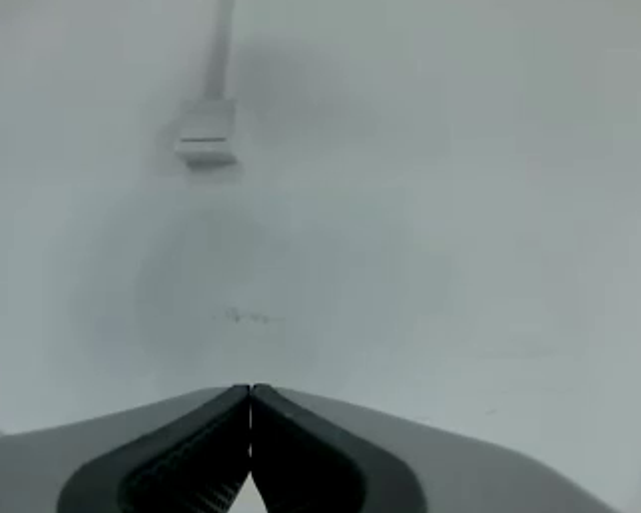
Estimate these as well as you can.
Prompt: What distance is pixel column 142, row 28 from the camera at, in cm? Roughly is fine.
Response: Somewhere near 42 centimetres.

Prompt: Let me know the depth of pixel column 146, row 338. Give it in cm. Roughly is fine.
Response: Approximately 40 centimetres.

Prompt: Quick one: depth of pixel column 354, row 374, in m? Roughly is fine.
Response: It's about 0.41 metres away.

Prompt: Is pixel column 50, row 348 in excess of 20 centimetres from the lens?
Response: yes

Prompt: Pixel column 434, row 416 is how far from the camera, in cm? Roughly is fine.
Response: I'd estimate 42 centimetres.

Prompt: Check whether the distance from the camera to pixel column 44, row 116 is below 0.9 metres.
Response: yes

